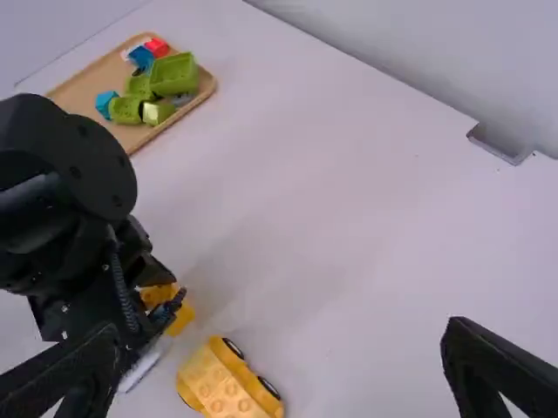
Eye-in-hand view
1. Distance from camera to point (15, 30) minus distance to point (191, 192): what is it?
0.199 meters
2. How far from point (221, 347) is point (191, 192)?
0.211 meters
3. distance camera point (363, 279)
0.339 meters
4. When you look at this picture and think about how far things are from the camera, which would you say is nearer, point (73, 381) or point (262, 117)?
Point (73, 381)
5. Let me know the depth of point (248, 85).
0.527 meters
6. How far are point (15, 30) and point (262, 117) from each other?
0.543 meters
